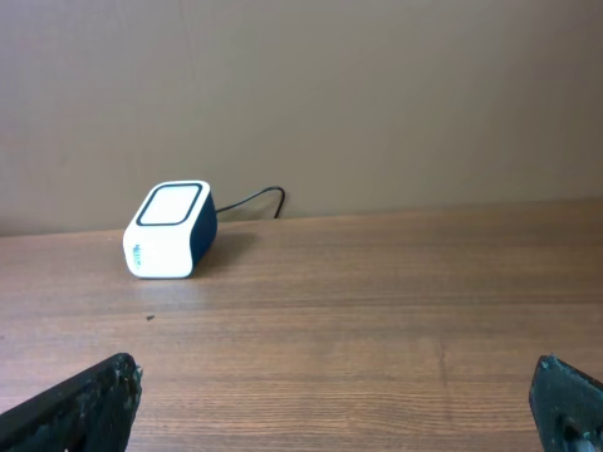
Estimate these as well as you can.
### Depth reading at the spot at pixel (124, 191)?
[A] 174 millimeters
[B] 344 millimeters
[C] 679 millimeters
C

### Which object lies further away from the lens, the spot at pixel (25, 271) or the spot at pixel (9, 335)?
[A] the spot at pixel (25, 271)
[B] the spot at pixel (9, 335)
A

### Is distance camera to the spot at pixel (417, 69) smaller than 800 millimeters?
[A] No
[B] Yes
B

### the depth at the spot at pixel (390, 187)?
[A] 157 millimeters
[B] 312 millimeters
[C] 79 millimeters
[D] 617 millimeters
D

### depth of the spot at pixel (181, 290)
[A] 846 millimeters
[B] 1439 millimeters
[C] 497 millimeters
C

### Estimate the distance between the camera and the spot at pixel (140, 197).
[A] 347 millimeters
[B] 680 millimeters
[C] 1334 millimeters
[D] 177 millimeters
B

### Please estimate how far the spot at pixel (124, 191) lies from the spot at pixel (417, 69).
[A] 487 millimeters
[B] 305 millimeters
A

